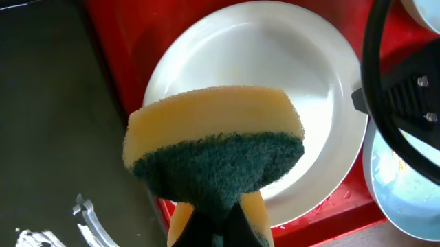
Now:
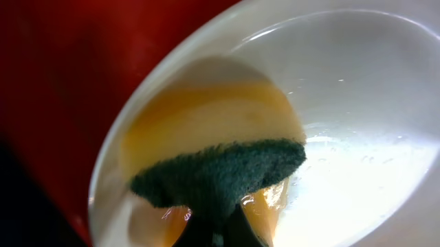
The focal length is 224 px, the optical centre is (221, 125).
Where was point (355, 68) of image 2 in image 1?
[273, 50]
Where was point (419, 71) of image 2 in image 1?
[306, 52]
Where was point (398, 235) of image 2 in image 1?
[330, 164]
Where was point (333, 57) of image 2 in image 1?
[261, 45]
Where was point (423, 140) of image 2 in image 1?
[322, 92]
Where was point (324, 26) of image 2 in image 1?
[253, 31]
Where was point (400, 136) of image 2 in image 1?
[307, 88]
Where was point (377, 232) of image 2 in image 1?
[315, 161]
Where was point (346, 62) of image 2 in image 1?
[268, 47]
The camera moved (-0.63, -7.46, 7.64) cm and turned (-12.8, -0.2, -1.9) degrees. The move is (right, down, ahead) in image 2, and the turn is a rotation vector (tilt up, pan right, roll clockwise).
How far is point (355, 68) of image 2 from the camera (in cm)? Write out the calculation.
In image 1: (273, 50)
Lens distortion: small
With the camera's turn undone = (273, 50) rotated by (12.8, 0.2, 1.9) degrees = (283, -9)
Parallax in y = -9 − 68 = -77 px
Pixels from centre = -9 − 125 = -134 px
Depth = (focal length × move down − pixels from centre × move ahead) ÷ parallax = (224 × (-7.46) − (-134) × 7.64) ÷ (-77) = (-1671.04 − (-1023.76)) ÷ (-77) = -647.28 ÷ (-77) = 8.4 cm
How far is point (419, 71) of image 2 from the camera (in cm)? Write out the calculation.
In image 1: (306, 52)
Lens distortion: small
With the camera's turn undone = (306, 52) rotated by (12.8, 0.2, 1.9) degrees = (319, -6)
Parallax in x = 319 − 419 = -100 px
Pixels from centre = 319 − 221 = 98 px
Depth = (focal length × move right − pixels from centre × move ahead) ÷ parallax = (224 × (-0.63) − 98 × 7.64) ÷ (-100) = (-141.12 − 748.72) ÷ (-100) = -889.84 ÷ (-100) = 8.9 cm
